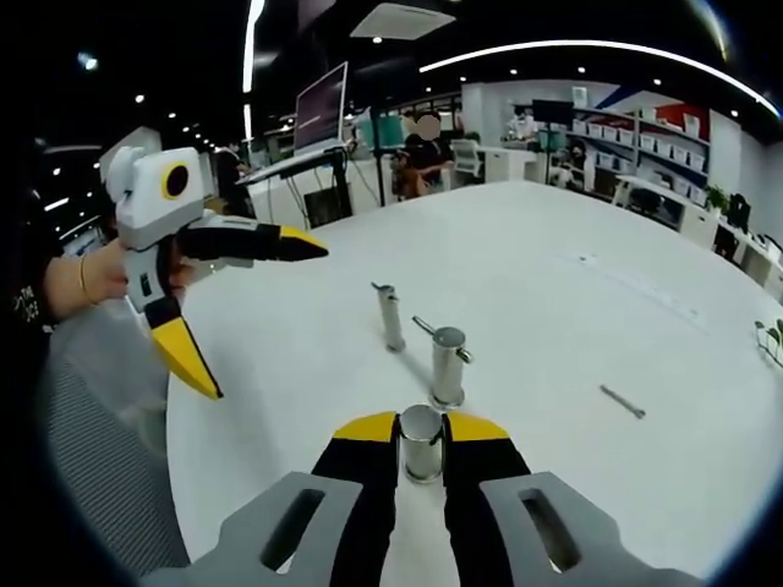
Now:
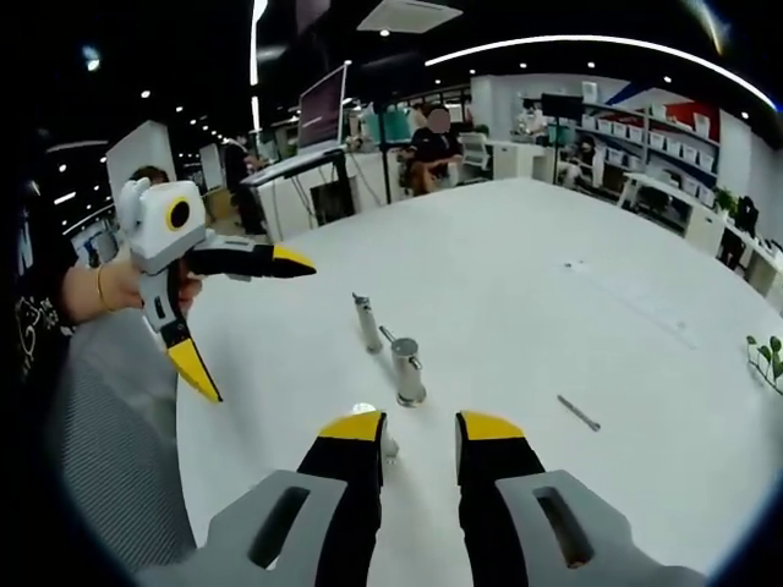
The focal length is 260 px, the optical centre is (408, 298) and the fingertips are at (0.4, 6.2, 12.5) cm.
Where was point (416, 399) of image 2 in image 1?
[453, 402]
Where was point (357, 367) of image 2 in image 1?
[377, 366]
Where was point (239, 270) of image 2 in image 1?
[239, 254]
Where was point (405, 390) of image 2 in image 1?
[441, 391]
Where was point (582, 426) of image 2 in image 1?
[626, 414]
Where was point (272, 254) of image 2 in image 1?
[278, 233]
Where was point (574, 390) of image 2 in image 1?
[609, 378]
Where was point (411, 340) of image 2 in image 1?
[455, 329]
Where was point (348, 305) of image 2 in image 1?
[365, 298]
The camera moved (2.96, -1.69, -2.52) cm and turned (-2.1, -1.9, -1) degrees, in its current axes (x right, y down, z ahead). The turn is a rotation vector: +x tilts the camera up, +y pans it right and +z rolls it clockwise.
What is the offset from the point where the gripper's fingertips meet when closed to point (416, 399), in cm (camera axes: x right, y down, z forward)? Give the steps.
In image 1: (453, 402)
Lens distortion: small
With the camera's turn undone = (453, 402) rotated by (2.1, 1.9, 1) degrees = (460, 393)
Shift in x = 460 - 416 = 44 px
Pixels from centre = 460 - 408 = 52 px
Depth = (focal length * move right - pixels from centre * move ahead) / shift = (260 * 2.96 - 52 * (-2.52)) / 44 = (769.6 - (-131.04)) / 44 = 900.64 / 44 = 20.5 cm
Right of the camera: about 0.7 cm
Down from the camera: about 8.4 cm
From the fingertips = (right, down, depth) - fingertips = (0.7, 8.4, 20.5) - (0.4, 6.2, 12.5) = (0.3, 2.2, 8.0) cm
Between the fingers? no
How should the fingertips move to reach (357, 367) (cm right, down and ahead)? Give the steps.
In image 1: (377, 366)
Lens distortion: small
With the camera's turn undone = (377, 366) rotated by (2.1, 1.9, 1) degrees = (385, 355)
Shift in x = 385 - 357 = 28 px
Pixels from centre = 385 - 408 = -23 px
Depth = (focal length * move right - pixels from centre * move ahead) / shift = (260 * 2.96 - (-23) * (-2.52)) / 28 = (769.6 - 57.96) / 28 = 711.64 / 28 = 25.4 cm
Right of the camera: about -5.1 cm
Down from the camera: about 7.0 cm
From the fingertips = (right, down, depth) - fingertips = (-5.1, 7.0, 25.4) - (0.4, 6.2, 12.5) = (-5.5, 0.8, 12.9) cm
Between the fingers? no
